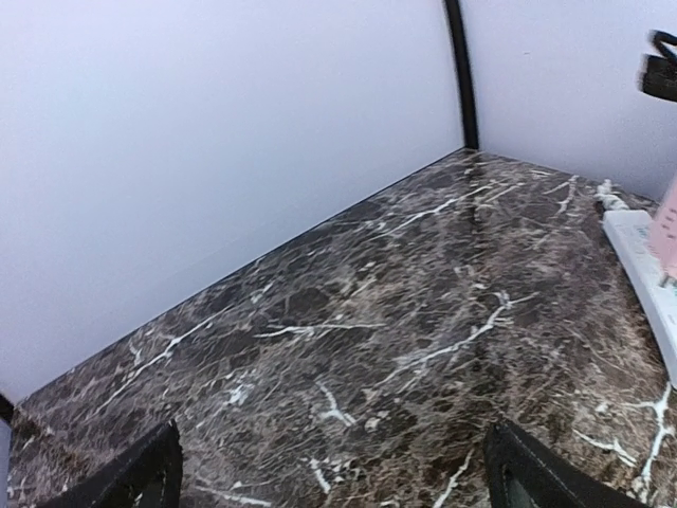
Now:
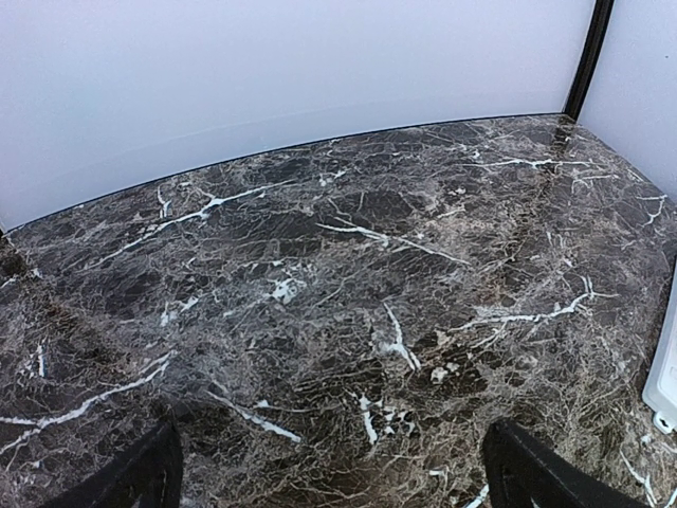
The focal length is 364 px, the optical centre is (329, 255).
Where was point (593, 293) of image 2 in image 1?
[510, 302]
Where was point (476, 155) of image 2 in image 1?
[381, 225]
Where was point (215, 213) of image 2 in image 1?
[176, 350]
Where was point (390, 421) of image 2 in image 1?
[338, 472]
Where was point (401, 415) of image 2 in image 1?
[346, 464]
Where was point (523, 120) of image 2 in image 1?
[423, 173]
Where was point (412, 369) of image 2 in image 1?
[348, 427]
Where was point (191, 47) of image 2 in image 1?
[119, 220]
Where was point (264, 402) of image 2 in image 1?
[238, 483]
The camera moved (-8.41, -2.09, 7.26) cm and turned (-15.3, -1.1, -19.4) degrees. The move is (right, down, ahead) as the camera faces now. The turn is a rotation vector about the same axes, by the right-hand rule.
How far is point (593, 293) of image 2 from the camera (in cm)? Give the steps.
In image 1: (510, 302)
Lens distortion: too large to triangulate
Estimated depth ≈ 33.1 cm
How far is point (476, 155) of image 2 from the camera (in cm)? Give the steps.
In image 1: (381, 225)
Lens distortion: too large to triangulate
Estimated depth ≈ 50.7 cm
